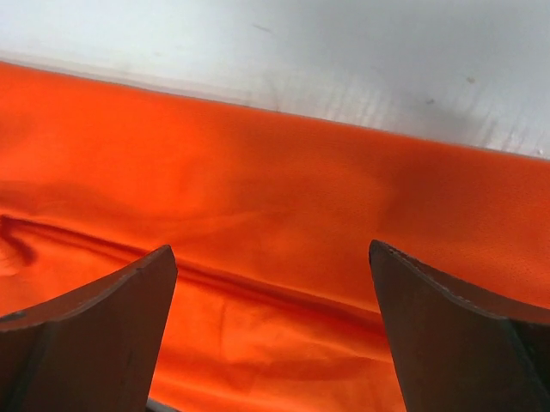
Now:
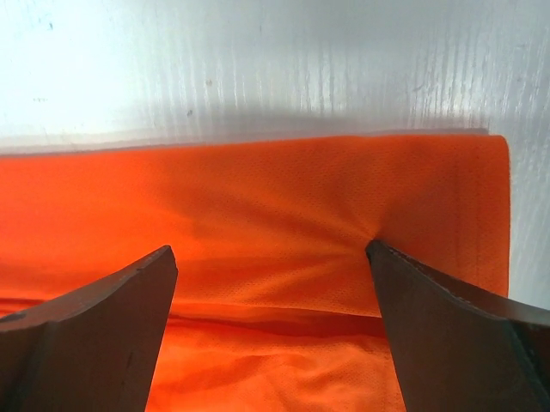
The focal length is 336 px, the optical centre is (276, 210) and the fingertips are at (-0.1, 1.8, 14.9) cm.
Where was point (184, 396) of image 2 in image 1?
[271, 381]
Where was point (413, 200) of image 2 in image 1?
out of view
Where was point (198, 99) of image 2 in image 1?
[448, 92]
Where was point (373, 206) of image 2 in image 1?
out of view
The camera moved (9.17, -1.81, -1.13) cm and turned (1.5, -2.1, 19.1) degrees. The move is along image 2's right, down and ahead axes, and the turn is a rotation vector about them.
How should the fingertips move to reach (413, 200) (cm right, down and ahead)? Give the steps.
In image 1: out of view, so can't triangulate
Estimated depth ~ 13.6 cm
Right of the camera = (x - centre x) * depth / focal length = (413 - 276) * 13.6 / 336 = 5.5 cm
Down from the camera = (y - centre y) * depth / focal length = (200 - 210) * 13.6 / 336 = -0.4 cm
From the fingertips = (right, down, depth) - fingertips = (5.5, -0.4, 13.6) - (-0.1, 1.8, 14.9) = (5.6, -2.2, -1.3) cm
Between the fingers? no
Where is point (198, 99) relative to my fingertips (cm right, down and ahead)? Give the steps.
In image 1: (448, 92)
Lens distortion: small
Corrected for the turn = (448, 92) rotated by (-1.5, 2.1, -19.1) degrees = (414, 48)
Parallax in x = 414 - 198 = 216 px
Pixels from centre = 414 - 276 = 138 px
Depth = (focal length * move right - pixels from centre * move ahead) / parallax = (336 * 9.17 - 138 * (-1.13)) / 216 = (3081.12 - (-155.94)) / 216 = 3237.06 / 216 = 15.0 cm
Right of the camera = (x - centre x) * depth / focal length = (198 - 276) * 15.0 / 336 = -3.5 cm
Down from the camera = (y - centre y) * depth / focal length = (99 - 210) * 15.0 / 336 = -5.0 cm
From the fingertips = (right, down, depth) - fingertips = (-3.5, -5.0, 15.0) - (-0.1, 1.8, 14.9) = (-3.4, -6.8, 0.1) cm
Between the fingers? no
